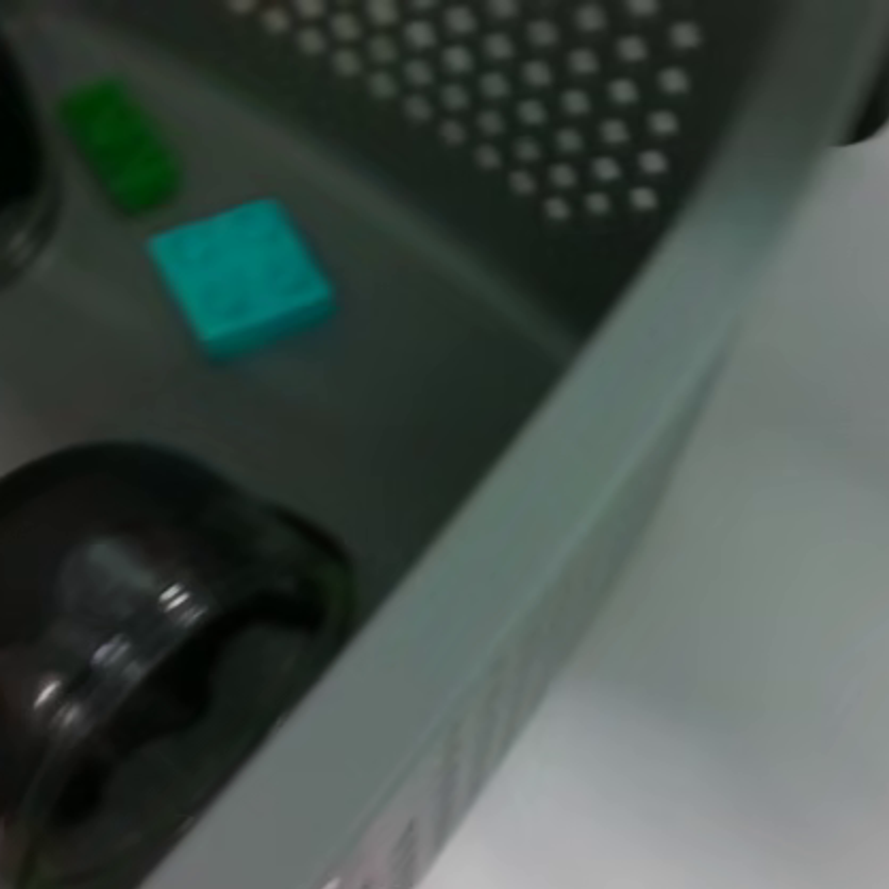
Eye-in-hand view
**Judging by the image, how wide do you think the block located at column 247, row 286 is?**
3.2 cm.

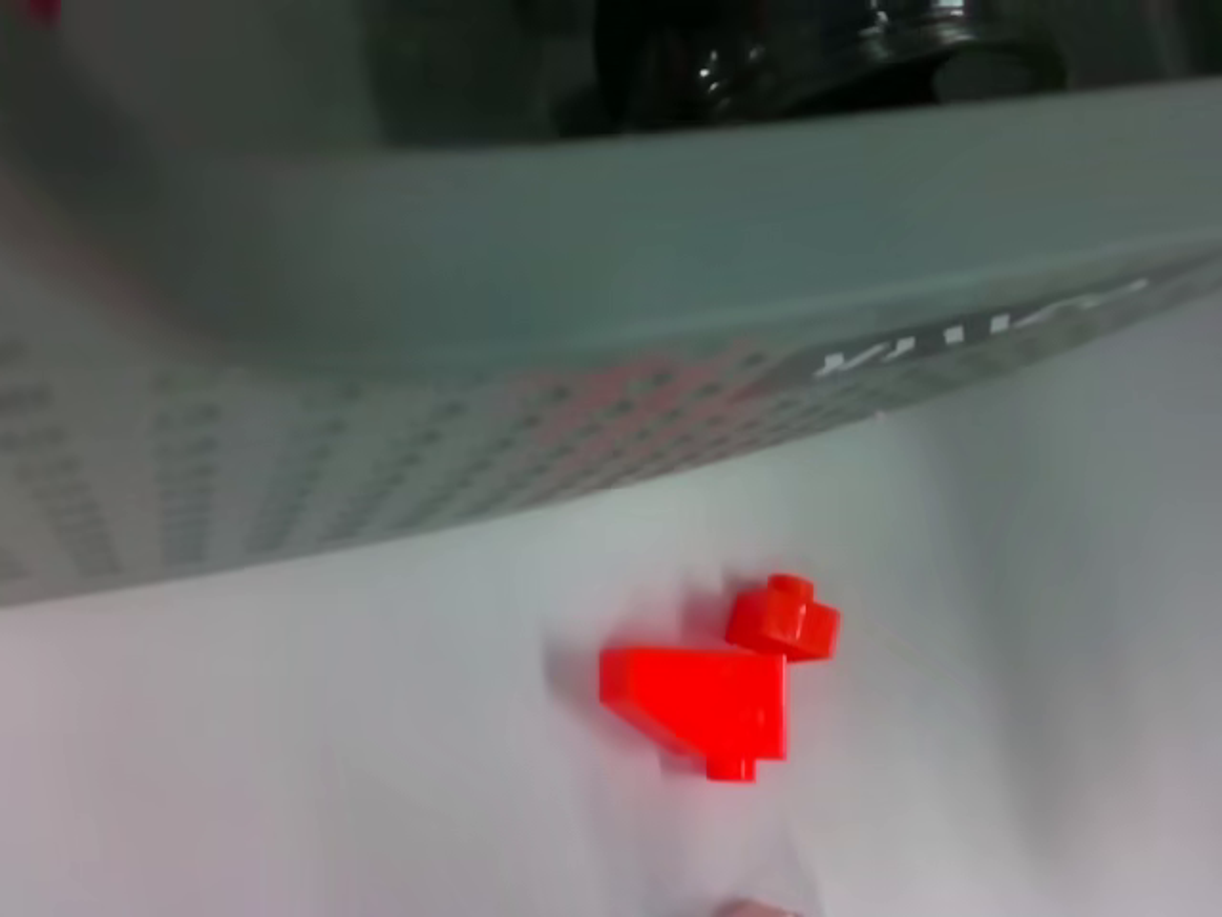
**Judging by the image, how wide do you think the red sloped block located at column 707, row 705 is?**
1.8 cm.

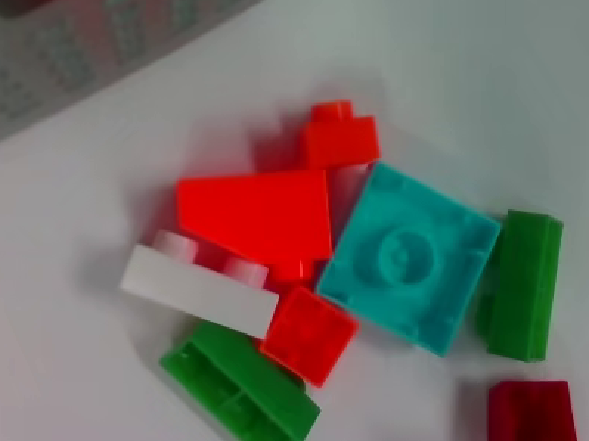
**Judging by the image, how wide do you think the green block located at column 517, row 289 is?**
1.5 cm.

